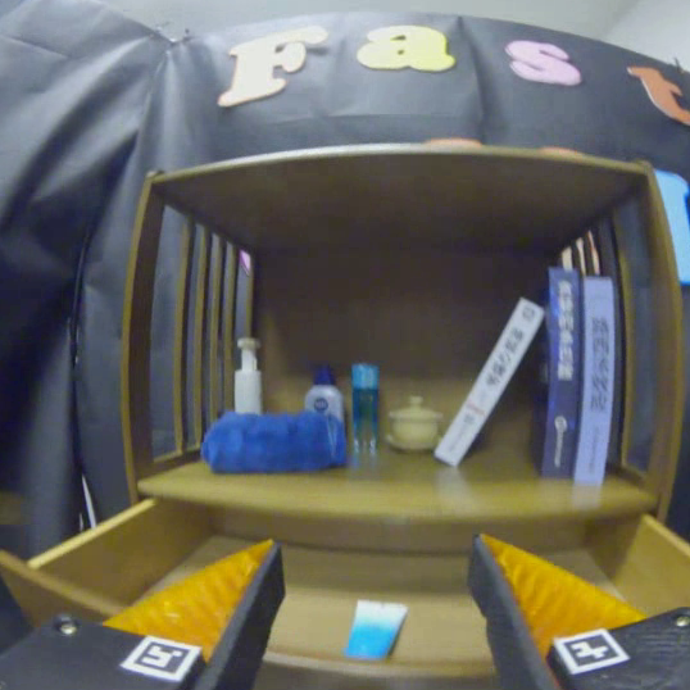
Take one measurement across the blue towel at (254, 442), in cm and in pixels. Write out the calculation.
Actual size ≈ 16.4 cm
Edges: (203, 442), (345, 442)
Size in pixels = 345 − 203 = 142 px
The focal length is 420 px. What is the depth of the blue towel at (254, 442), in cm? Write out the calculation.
Depth = focal length × actual size ÷ size in pixels = 420 × 16.4 ÷ 142 = 48.5 cm
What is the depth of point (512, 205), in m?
0.461
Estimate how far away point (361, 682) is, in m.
0.170
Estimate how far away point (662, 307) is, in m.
0.333
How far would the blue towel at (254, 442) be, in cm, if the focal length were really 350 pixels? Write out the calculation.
Depth = focal length × actual size ÷ size in pixels = 350 × 16.4 ÷ 142 = 40.4 cm
